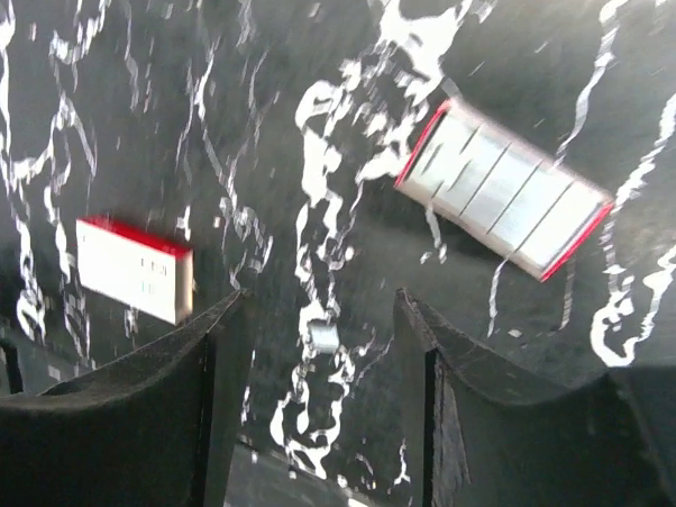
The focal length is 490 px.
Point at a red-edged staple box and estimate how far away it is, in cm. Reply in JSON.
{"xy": [136, 268], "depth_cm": 25.9}
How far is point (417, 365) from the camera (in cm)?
9.9
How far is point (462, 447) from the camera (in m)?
0.06
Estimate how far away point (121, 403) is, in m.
0.06
